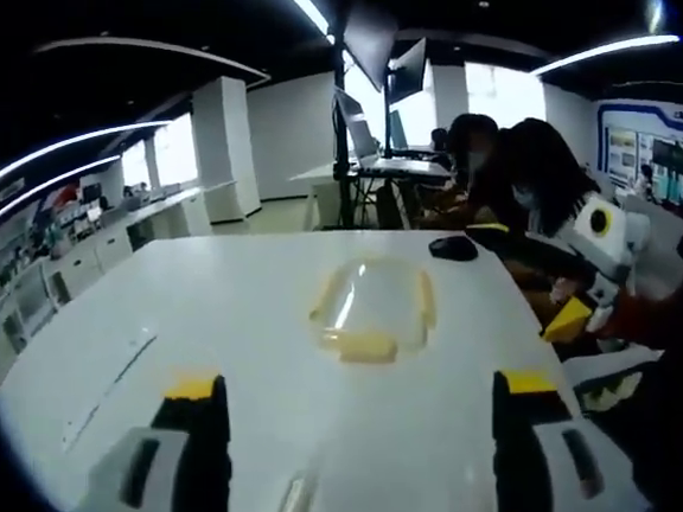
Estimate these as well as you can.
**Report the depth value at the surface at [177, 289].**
44.0 cm

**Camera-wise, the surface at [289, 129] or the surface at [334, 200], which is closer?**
the surface at [334, 200]

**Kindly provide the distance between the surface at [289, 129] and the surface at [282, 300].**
476.7 cm

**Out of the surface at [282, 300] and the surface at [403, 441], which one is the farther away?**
the surface at [282, 300]

